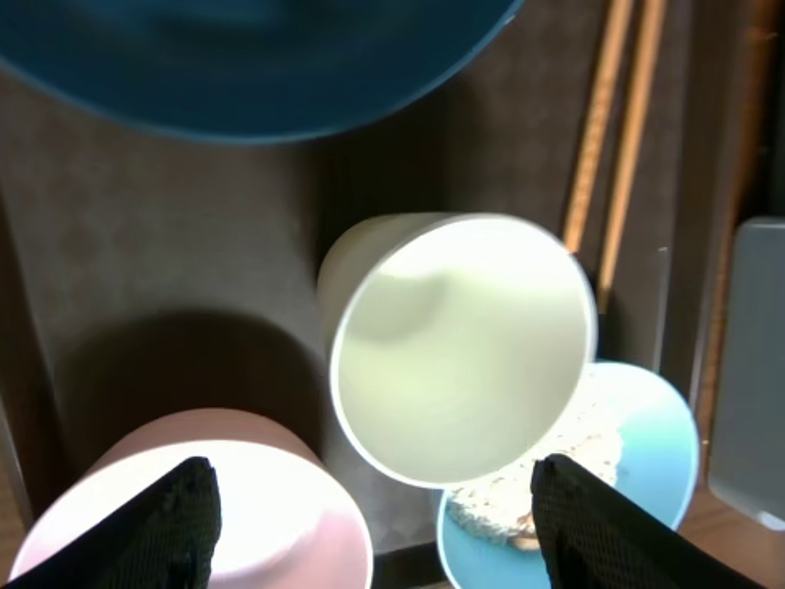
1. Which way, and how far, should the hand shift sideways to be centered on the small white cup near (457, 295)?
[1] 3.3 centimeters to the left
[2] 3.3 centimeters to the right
[2] 3.3 centimeters to the right
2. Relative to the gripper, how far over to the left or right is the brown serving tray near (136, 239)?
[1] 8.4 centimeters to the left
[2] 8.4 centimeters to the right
[1] 8.4 centimeters to the left
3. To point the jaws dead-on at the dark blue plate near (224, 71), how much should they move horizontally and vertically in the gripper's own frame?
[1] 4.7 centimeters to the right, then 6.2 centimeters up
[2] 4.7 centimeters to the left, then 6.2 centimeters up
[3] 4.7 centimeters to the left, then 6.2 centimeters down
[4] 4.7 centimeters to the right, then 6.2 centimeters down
[2] 4.7 centimeters to the left, then 6.2 centimeters up
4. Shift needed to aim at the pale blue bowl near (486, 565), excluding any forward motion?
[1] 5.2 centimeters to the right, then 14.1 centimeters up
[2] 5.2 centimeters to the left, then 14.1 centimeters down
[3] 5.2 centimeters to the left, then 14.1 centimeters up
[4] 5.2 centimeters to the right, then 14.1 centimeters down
[4] 5.2 centimeters to the right, then 14.1 centimeters down
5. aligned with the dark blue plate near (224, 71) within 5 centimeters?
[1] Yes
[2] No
[2] No
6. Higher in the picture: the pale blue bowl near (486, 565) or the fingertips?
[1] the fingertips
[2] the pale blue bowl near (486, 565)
[1] the fingertips
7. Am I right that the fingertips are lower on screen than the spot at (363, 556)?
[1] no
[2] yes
[1] no
